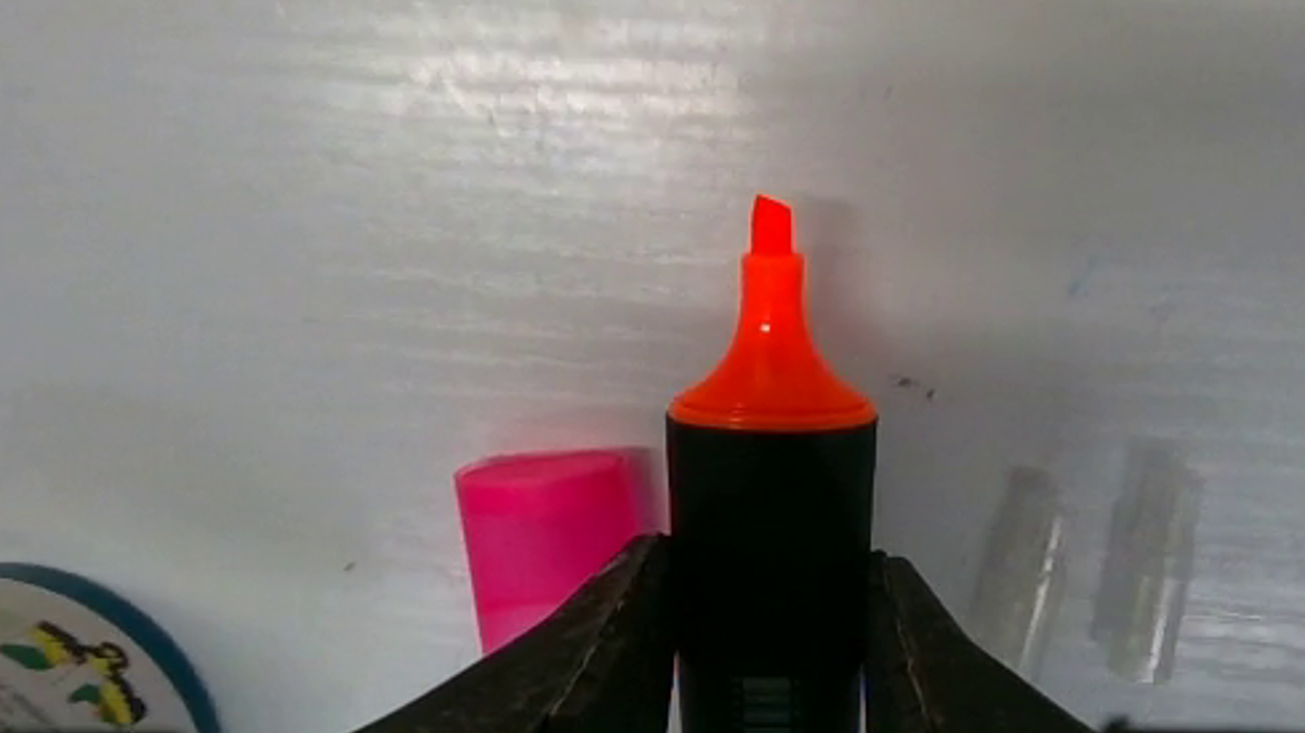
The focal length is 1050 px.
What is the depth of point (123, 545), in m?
0.168
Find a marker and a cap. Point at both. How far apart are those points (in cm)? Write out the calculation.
Marker: at (773, 438), depth ≈ 12.9 cm
Cap: at (549, 518), depth ≈ 15.2 cm
Difference across the image ≈ 3.5 cm
Depth difference = 15.2 − 12.9 = 2.3 cm
Distance = √(difference across the image² + depth difference²) = √(3.5² + 2.3²) = 4.2 cm
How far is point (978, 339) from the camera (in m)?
0.155
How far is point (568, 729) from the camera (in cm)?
8.2
